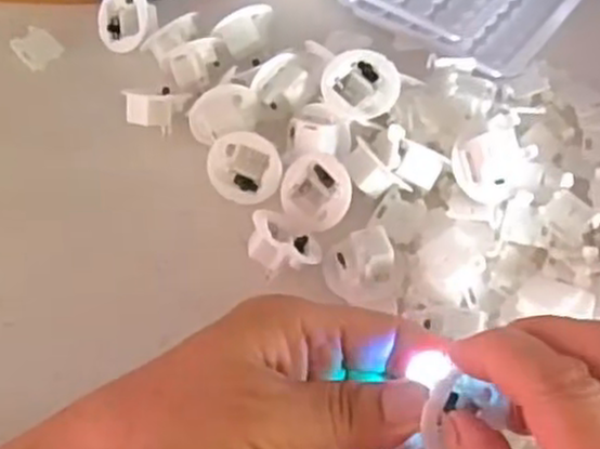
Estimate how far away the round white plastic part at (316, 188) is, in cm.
34.3
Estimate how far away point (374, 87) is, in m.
0.346
